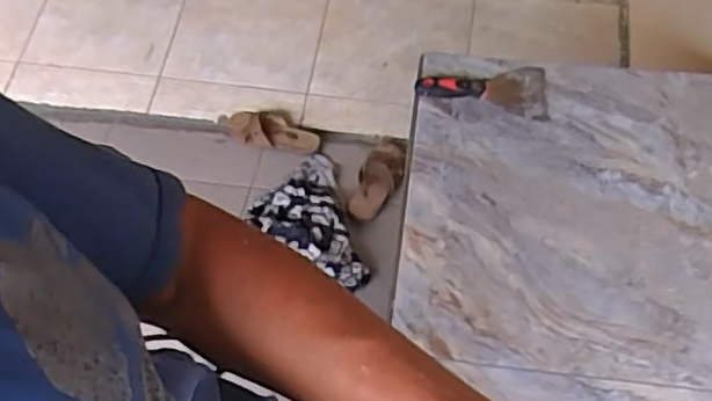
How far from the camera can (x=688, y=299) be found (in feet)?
3.232

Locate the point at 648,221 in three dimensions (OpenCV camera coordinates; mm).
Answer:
(405, 30, 1040)

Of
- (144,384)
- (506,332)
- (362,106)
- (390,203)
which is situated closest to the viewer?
(144,384)

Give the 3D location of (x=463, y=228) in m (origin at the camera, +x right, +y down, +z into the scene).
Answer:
(0.150, 0.040, 1.050)

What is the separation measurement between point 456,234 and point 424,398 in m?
0.676

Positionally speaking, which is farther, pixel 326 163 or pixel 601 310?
pixel 326 163

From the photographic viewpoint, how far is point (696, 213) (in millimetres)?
1044

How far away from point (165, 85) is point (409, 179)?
1075 mm

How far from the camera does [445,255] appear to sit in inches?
40.82

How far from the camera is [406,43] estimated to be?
197.6 centimetres

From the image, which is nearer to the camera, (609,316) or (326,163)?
(609,316)

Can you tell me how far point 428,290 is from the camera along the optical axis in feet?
3.300

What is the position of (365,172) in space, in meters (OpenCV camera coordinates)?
(0.023, -0.066, 1.735)

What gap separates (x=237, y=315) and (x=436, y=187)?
2.412ft

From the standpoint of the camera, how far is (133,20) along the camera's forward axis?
2023 millimetres

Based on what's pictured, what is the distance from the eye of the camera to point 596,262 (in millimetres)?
1015

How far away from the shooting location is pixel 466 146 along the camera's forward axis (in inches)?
44.31

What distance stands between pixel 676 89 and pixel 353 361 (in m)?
0.918

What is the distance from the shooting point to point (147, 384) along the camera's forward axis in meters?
0.254

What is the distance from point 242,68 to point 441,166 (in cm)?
107.6

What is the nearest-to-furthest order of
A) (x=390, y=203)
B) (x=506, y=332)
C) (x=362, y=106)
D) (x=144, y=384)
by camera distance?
(x=144, y=384), (x=506, y=332), (x=390, y=203), (x=362, y=106)

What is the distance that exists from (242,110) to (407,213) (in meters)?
0.912

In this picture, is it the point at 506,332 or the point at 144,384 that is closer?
the point at 144,384
